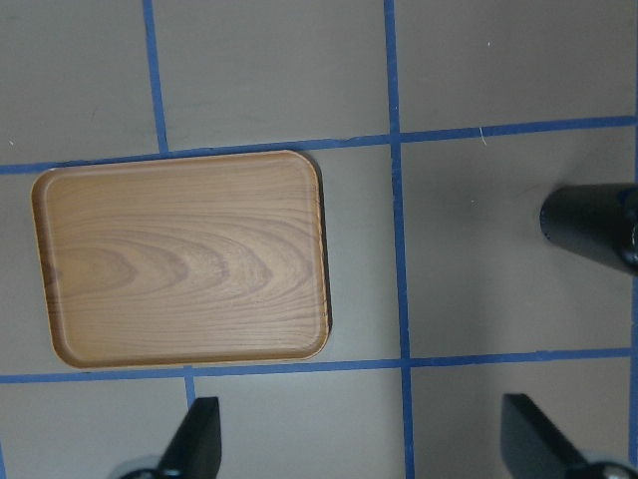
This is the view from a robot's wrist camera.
Depth reading at point (4, 401)? Use a full sentence.
In camera coordinates, point (4, 401) has a depth of 541 millimeters.
In this photo, does point (95, 274) lie less than 1000 millimeters from the point the shot was taken from?
Yes.
I want to know how far point (600, 307) is from the camera. Use a full sentence.
Measured from the camera, point (600, 307) is 486 millimeters away.
Please estimate how far point (95, 274) lies from point (556, 155). Use a full sentence.
Point (95, 274) and point (556, 155) sit about 508 millimeters from each other.
